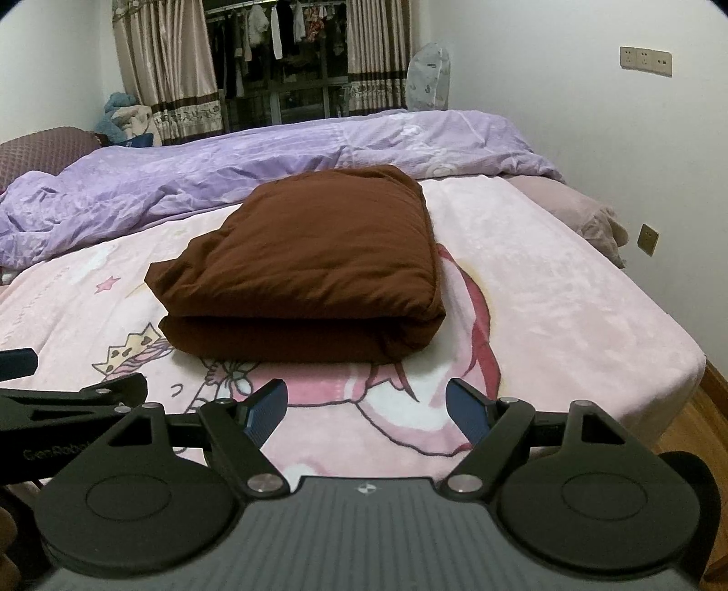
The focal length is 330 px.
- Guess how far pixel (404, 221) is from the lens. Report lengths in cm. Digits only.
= 31.4
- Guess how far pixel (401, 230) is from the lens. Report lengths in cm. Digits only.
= 29.5
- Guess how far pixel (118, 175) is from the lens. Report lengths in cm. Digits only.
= 86.7
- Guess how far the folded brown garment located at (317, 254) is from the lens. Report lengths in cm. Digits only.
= 25.7
